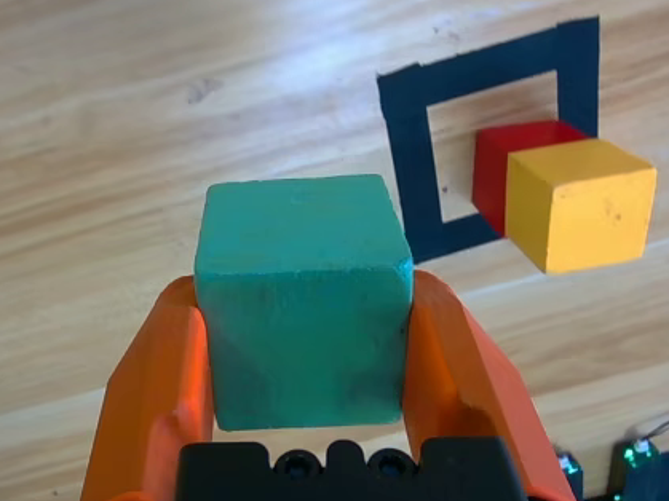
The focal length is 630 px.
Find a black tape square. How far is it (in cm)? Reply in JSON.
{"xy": [412, 144], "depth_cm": 30.2}
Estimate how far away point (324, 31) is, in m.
0.27
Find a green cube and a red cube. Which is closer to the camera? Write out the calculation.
Green cube: at (304, 294), depth: about 12.5 cm
Red cube: at (490, 174), depth: about 28.9 cm
Compare the depths: 12.5 < 28.9
Closer to the camera: green cube
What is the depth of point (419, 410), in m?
0.12
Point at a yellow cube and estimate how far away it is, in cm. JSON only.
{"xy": [580, 201], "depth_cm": 23.4}
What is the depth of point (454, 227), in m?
0.33
